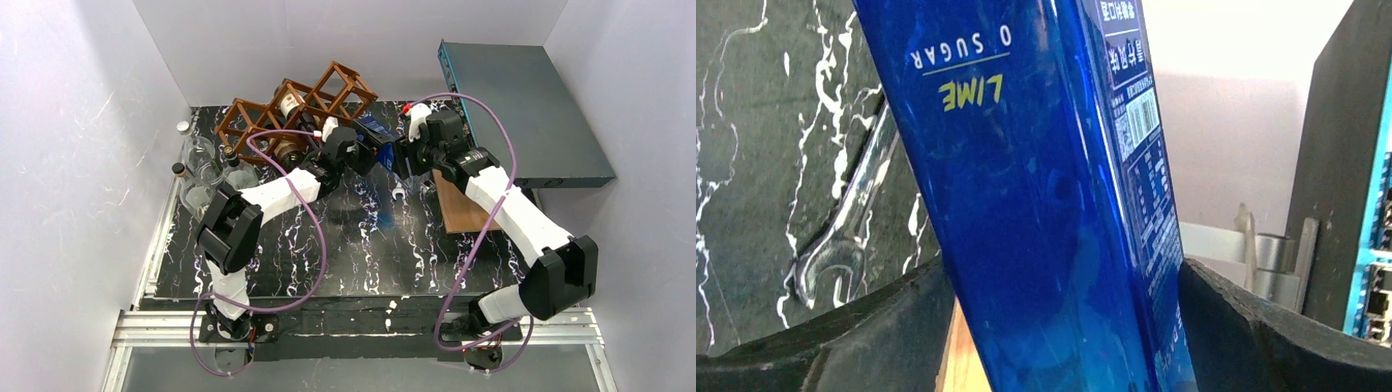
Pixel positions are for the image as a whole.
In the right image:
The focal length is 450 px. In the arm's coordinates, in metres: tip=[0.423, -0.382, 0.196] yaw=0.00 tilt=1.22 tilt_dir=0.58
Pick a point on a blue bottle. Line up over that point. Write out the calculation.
Blue bottle: pixel (1025, 169)
Going straight down, the gripper lands at: (736, 202)
Error right in the image ≈ -0.030 m (as if seen from straight overhead; perspective puts the point's pixel right of the landing spot)
Error up in the image ≈ 0.040 m
Image right, in the arm's axes = (cos(yaw), sin(yaw)) = (cos(0.00), sin(0.00)) = (1.000, 0.000)
Image up, in the arm's axes = (-sin(yaw), cos(yaw)) = (0.000, 1.000)
Move = error right * image right + error up * image up = -0.030 * (1.000, 0.000) + 0.040 * (0.000, 1.000) = (-0.030, 0.040) m
Target = tip + move = (0.423, -0.382) + (-0.030, 0.040) = (0.393, -0.342) m
Distance to move = sqrt((-0.030)^2 + 0.040^2) = 0.050 m
Lined up to begin with (within 0.02 m)? 0.050 >= 0.02, so no
